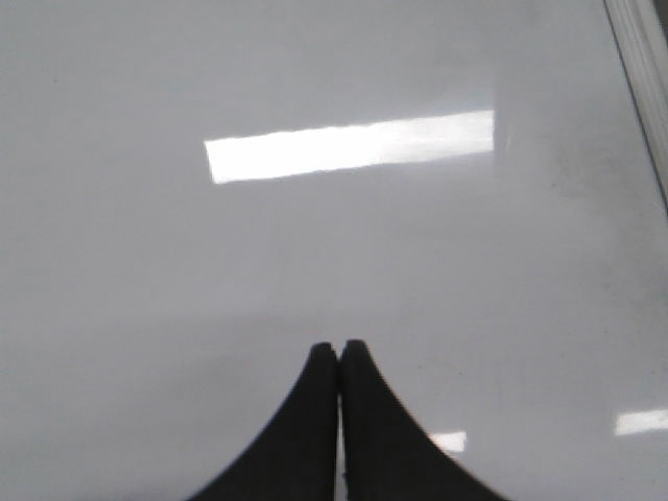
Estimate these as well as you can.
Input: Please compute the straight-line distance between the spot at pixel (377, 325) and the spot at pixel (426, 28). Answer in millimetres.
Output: Looks like 137 millimetres.
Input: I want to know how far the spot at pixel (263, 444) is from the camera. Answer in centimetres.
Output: About 7.5 centimetres.
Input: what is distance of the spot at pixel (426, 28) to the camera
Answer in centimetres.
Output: It's about 23.4 centimetres away.
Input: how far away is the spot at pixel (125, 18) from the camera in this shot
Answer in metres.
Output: The camera is 0.236 metres from the spot at pixel (125, 18).
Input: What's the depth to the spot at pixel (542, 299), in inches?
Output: Estimated at 7.6 inches.
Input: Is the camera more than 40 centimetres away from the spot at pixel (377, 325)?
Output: no
